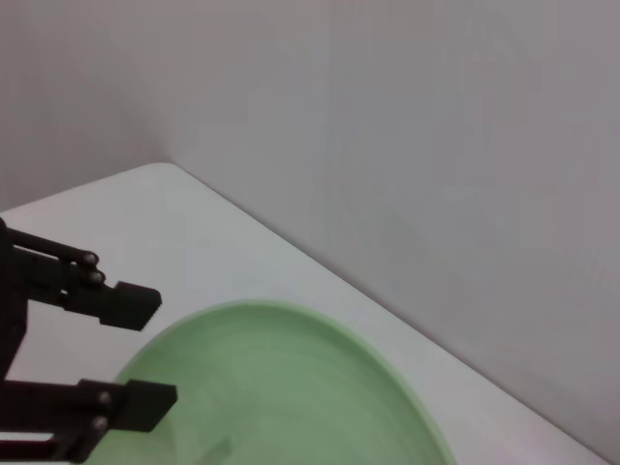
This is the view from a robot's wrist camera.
- Does the surface at (319, 47) lie farther from the camera than the surface at (189, 193)?
- nope
- What distance separates the surface at (534, 377) from the camera?
- 46cm
- For the log: distance between the surface at (189, 193) and the surface at (529, 222)?
- 42cm
- What's the range from the camera to the surface at (491, 221)?
- 43cm
- The surface at (319, 47) from the surface at (491, 221), distance?
- 19cm
- Where along the depth axis is the surface at (529, 222), counting from the camera?
- 40cm
- I'd like the distance from the camera to the surface at (451, 95).
- 41cm
